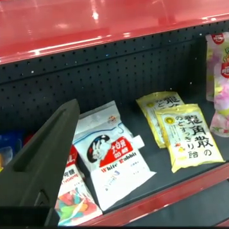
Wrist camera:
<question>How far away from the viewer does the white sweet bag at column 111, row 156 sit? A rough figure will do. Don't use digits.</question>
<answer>Forty-eight centimetres</answer>
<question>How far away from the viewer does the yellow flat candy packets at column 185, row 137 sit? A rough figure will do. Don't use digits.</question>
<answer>Fifty-one centimetres</answer>
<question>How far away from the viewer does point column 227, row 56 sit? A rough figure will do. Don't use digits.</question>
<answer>Fifty-four centimetres</answer>
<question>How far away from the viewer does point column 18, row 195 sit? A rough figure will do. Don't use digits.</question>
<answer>Seven centimetres</answer>
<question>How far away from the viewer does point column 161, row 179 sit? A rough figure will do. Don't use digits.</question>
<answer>Forty-seven centimetres</answer>
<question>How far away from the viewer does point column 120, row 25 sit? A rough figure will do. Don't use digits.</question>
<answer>Sixteen centimetres</answer>
